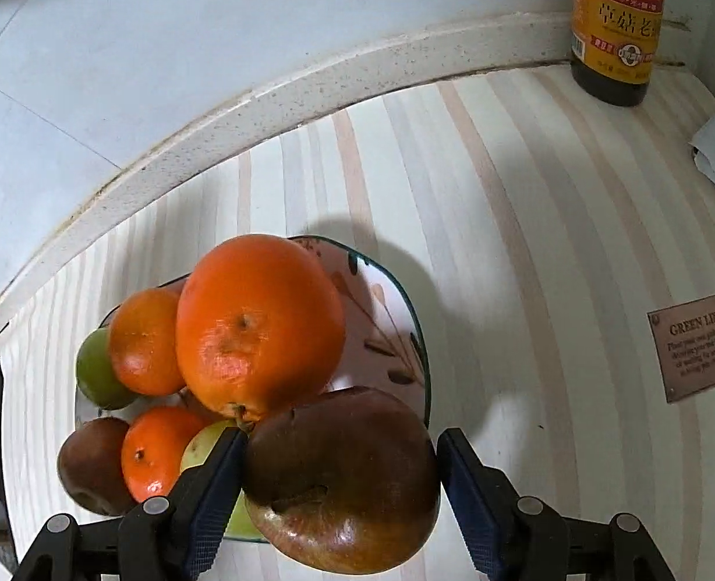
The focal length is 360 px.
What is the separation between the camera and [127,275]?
28.1 centimetres

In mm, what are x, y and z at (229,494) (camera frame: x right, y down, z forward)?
(-37, 58, 87)

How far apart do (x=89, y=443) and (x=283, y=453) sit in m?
0.158

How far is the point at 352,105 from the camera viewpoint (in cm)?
25.8

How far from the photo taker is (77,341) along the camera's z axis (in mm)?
286

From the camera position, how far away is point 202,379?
0.416 feet

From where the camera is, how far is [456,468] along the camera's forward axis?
0.090 meters

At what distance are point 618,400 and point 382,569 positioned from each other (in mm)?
135

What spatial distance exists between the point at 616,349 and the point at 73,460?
1.009 feet

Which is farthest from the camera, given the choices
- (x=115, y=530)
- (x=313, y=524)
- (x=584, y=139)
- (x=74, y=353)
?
(x=74, y=353)

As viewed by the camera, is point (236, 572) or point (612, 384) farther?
point (236, 572)

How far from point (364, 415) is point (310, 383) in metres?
0.043

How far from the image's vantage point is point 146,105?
218mm

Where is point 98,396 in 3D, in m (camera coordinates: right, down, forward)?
(-0.170, 0.063, 0.184)

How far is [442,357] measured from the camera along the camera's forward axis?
17.3 cm

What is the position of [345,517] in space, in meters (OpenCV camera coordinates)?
(-0.003, 0.059, 0.081)

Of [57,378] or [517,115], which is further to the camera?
[57,378]

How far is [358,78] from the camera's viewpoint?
0.768ft

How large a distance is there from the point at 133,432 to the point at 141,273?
0.540 ft

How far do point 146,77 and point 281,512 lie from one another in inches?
11.01

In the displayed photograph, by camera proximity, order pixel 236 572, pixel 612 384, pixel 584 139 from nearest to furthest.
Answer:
1. pixel 612 384
2. pixel 236 572
3. pixel 584 139

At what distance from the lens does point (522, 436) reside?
0.482 feet

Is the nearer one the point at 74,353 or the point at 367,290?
the point at 367,290
